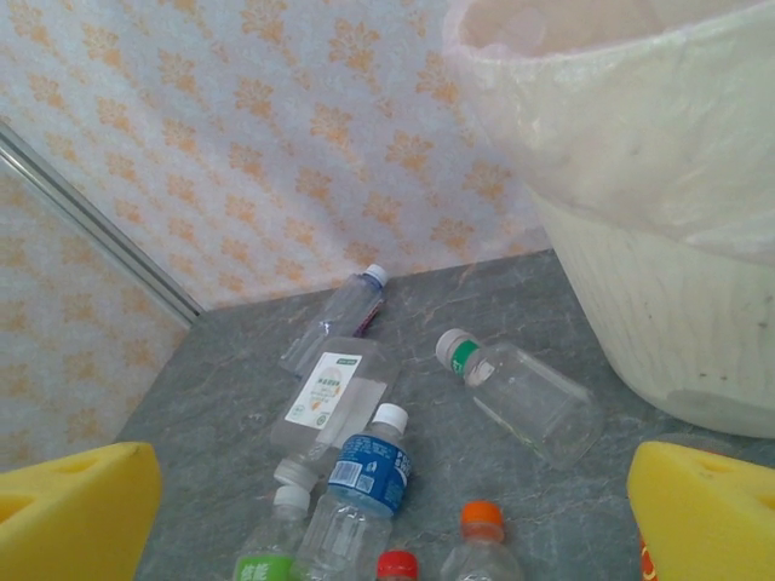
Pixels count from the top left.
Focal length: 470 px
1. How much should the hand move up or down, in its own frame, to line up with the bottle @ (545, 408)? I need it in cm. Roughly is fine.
Down by 17 cm
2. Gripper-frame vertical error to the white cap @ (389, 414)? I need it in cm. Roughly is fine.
Down by 22 cm
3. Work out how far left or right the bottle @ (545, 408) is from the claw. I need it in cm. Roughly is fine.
Right by 12 cm
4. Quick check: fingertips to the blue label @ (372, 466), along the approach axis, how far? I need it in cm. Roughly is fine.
22 cm
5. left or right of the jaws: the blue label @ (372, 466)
Left
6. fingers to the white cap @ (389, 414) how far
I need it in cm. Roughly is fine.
35 cm
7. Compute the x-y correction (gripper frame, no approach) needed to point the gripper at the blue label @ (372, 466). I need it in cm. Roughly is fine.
Left by 2 cm; down by 23 cm
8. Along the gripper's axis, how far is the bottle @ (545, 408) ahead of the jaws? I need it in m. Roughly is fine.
0.21 m
